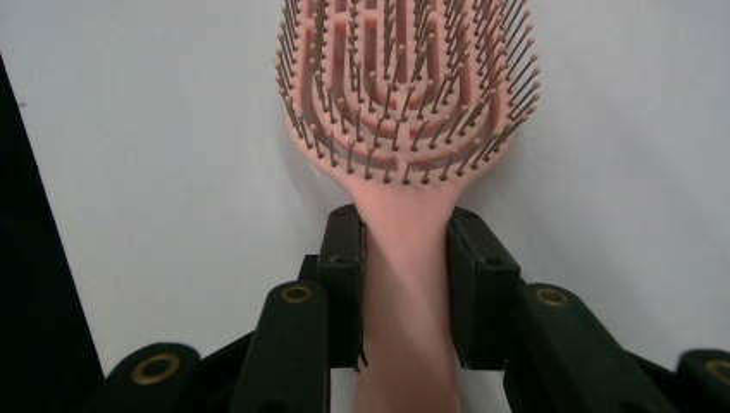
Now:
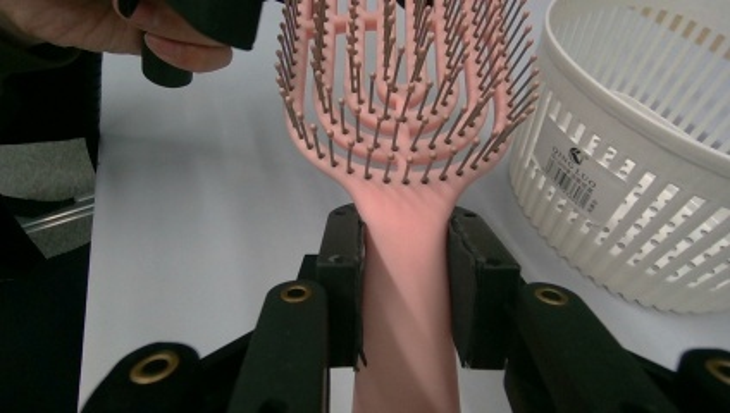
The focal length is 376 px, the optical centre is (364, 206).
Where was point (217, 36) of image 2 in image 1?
moved
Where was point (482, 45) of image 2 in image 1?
moved
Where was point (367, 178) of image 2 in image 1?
moved
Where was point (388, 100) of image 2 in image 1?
moved
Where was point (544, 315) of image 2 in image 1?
on the gripper
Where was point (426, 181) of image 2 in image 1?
moved
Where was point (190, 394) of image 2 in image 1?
on the gripper
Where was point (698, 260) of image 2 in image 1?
out of view
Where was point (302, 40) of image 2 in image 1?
moved
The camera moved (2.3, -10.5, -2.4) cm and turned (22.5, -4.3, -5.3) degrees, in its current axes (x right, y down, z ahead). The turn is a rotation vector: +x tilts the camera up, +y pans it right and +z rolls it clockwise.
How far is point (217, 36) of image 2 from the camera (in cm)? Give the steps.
In image 1: it moved, so can't triangulate
Depth ~ 8.8 cm
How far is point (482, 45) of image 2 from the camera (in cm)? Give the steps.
In image 1: it moved, so can't triangulate
Depth ~ 8.9 cm
